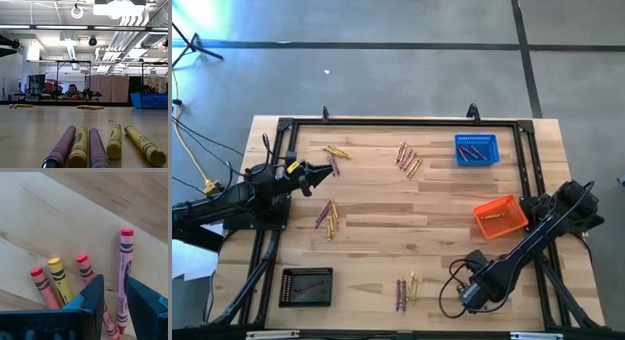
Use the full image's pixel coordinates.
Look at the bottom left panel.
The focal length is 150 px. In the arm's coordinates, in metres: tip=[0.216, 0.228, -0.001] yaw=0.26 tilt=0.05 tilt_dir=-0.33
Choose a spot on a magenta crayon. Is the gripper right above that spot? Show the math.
Magenta crayon: at (124, 260)
Where the gripper would land: (117, 276)
Gap right in the image ≈ 0.004 m
Gap up in the image ≈ 0.015 m
Image right, in the arm's axes = (cos(yaw), sin(yaw)) = (cos(0.26), sin(0.26)) = (0.966, 0.257)
Image up, in the arm's axes = (-sin(yaw), cos(yaw)) = (-0.257, 0.966)
Move = gap right × image right + gap up × image up = 0.004 × (0.966, 0.257) + 0.015 × (-0.257, 0.966) = (0.000, 0.016) m
Target = tip + move = (0.216, 0.228) + (0.000, 0.016) = (0.216, 0.244) m
Distance to move = √(0.000² + 0.016²) = 0.016 m
Lined up (within 0.02 m)? 0.016 < 0.02, so yes
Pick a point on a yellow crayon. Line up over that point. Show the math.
Yellow crayon: at (58, 277)
Where the gripper would land: (117, 276)
Gap right in the image ≈ -0.042 m
Gap up in the image ≈ 0.005 m
Image right, in the arm's axes = (cos(yaw), sin(yaw)) = (cos(0.26), sin(0.26)) = (0.966, 0.257)
Image up, in the arm's axes = (-sin(yaw), cos(yaw)) = (-0.257, 0.966)
Move = gap right × image right + gap up × image up = -0.042 × (0.966, 0.257) + 0.005 × (-0.257, 0.966) = (-0.042, -0.006) m
Target = tip + move = (0.216, 0.228) + (-0.042, -0.006) = (0.174, 0.222) m
Distance to move = √((-0.042)² + (-0.006)²) = 0.042 m
Already lined up (within 0.02 m)? 0.042 ≥ 0.02, so no
